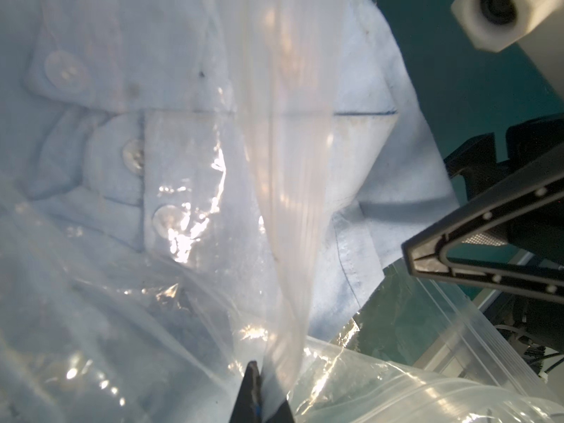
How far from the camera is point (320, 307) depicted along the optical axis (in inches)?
6.61

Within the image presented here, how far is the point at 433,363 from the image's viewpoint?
240 mm

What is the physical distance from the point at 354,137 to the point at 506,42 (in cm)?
7.3

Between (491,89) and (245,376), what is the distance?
35.3cm

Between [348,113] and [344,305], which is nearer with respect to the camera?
[348,113]

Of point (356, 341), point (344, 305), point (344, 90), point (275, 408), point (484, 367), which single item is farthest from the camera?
point (484, 367)

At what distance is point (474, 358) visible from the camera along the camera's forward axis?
0.871 feet

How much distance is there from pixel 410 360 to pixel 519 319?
5.98 inches

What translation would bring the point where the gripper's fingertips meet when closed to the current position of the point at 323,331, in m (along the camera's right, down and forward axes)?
(0.038, 0.031, 0.081)

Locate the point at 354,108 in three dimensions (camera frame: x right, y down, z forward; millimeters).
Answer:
(40, -55, 139)

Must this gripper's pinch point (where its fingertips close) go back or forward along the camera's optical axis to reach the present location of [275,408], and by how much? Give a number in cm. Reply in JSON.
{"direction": "back", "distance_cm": 2.8}

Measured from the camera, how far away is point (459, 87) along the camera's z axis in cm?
25.1

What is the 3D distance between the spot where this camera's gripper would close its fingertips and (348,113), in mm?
121

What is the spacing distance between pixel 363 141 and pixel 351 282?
0.089 meters

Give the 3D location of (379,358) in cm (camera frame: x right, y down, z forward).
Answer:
(8.5, 12.2, 21.6)

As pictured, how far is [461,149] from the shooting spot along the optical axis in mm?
160

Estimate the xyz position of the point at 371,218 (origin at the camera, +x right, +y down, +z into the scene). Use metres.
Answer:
(0.060, 0.005, 0.166)

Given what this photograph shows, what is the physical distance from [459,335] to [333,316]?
0.175 metres

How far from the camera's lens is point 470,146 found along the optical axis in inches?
6.23

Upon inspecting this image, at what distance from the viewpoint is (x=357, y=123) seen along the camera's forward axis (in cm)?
14.1

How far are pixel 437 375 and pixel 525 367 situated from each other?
0.145 metres

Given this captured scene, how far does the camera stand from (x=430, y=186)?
0.159 metres

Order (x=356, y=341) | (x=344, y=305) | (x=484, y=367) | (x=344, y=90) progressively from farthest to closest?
(x=484, y=367), (x=356, y=341), (x=344, y=305), (x=344, y=90)

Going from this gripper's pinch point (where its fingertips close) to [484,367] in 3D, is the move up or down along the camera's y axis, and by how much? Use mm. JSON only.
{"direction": "down", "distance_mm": 106}

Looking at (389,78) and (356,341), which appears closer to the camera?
(389,78)

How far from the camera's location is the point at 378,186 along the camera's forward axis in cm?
16.2

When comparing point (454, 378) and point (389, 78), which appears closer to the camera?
point (389, 78)
